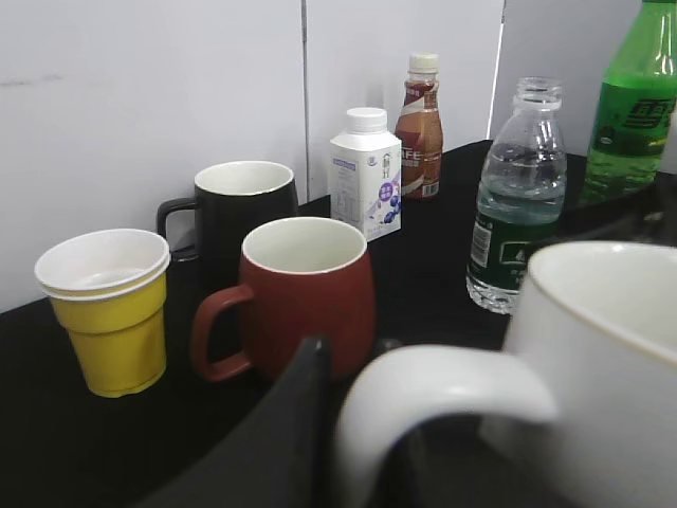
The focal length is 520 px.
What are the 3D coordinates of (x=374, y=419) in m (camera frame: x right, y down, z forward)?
(0.005, 0.027, 0.076)

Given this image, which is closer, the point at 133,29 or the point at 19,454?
the point at 19,454

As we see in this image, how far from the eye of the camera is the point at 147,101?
432 mm

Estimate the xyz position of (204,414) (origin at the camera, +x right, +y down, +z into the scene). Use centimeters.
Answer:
(-7.5, 10.0, 29.4)

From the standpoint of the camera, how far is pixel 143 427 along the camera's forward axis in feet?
0.941

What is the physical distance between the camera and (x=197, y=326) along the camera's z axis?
283 mm

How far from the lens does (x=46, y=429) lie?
0.284 meters

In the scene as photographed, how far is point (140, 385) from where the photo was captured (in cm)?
31.2

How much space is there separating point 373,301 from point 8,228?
10.76 inches

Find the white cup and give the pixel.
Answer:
(608,350)

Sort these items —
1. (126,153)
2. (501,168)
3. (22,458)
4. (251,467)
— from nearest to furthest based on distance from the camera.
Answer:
1. (251,467)
2. (22,458)
3. (501,168)
4. (126,153)

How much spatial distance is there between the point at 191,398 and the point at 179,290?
0.126 metres

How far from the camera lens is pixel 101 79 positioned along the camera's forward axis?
401mm

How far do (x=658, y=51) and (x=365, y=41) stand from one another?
0.956 ft

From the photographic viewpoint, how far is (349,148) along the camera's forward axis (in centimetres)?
48.1

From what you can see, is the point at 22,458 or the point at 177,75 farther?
the point at 177,75

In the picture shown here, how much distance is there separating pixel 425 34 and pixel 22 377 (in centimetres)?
57.9

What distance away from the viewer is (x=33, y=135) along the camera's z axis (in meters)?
0.378
